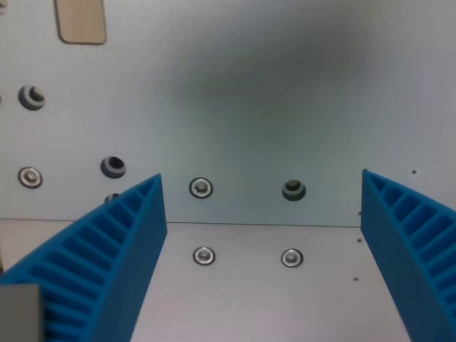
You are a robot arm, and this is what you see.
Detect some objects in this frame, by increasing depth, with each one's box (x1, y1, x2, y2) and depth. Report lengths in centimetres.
1. metal screw: [18, 167, 43, 188]; 37.4 cm
2. metal screw: [189, 178, 213, 198]; 37.6 cm
3. metal screw: [193, 246, 216, 266]; 39.9 cm
4. metal screw: [281, 249, 303, 268]; 39.9 cm

